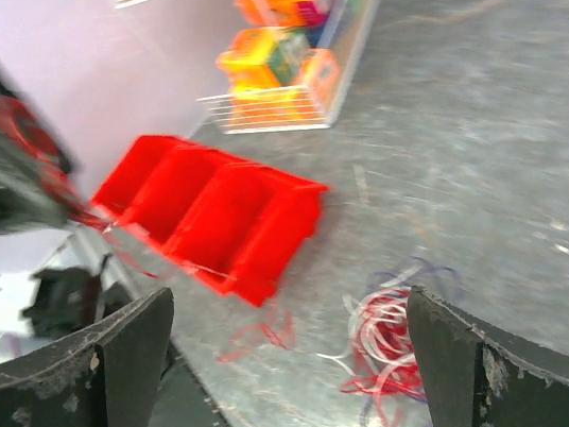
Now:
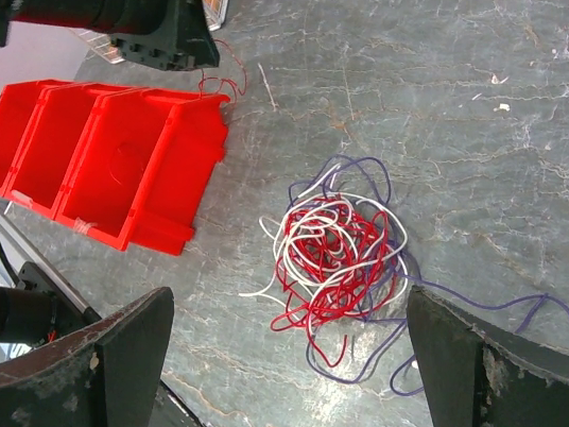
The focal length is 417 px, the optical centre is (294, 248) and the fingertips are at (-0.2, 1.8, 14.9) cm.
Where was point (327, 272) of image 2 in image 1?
[396, 353]
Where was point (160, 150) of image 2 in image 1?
[271, 222]
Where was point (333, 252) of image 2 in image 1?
[403, 337]
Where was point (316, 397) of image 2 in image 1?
out of view
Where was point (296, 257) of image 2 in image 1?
[370, 334]
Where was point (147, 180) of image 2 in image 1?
[256, 243]
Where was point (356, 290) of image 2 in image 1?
[416, 373]
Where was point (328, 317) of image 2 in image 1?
[389, 391]
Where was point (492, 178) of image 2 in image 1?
[545, 305]
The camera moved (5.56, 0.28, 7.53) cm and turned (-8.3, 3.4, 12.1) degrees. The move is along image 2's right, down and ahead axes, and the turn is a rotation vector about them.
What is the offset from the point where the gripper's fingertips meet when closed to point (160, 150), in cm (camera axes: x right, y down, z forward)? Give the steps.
Match in image 1: (271, 222)
Lens distortion: small
Without the rotation = (271, 222) rotated by (8.3, -3.4, -12.1) degrees = (234, 169)
Disparity in x = 234 - 160 = 74 px
Pixels from centre = 234 - 294 = -60 px
Depth = (focal length * move right - pixels from centre * move ahead) / disparity = (417 * 5.56 - (-60) * 7.53) / 74 = (2318.52 - (-451.8)) / 74 = 2770.32 / 74 = 37.4 cm
Right of the camera = (x - centre x) * depth / focal length = (160 - 294) * 37.4 / 417 = -12.0 cm
Down from the camera = (y - centre y) * depth / focal length = (150 - 248) * 37.4 / 417 = -8.8 cm
Offset = (right, down, depth) - fingertips = (-12.0, -8.8, 37.4) - (-0.2, 1.8, 14.9) = (-11.8, -10.6, 22.5) cm
Between the fingers? no
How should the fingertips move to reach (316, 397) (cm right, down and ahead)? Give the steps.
Match in image 1: out of view, so can't triangulate
Depth by eye ≈ 32.7 cm
Right of the camera = (x - centre x) * depth / focal length = (316 - 294) * 32.7 / 417 = 1.7 cm
Down from the camera = (y - centre y) * depth / focal length = (397 - 248) * 32.7 / 417 = 11.7 cm
Offset = (right, down, depth) - fingertips = (1.7, 11.7, 32.7) - (-0.2, 1.8, 14.9) = (1.9, 9.9, 17.8) cm
Between the fingers? no
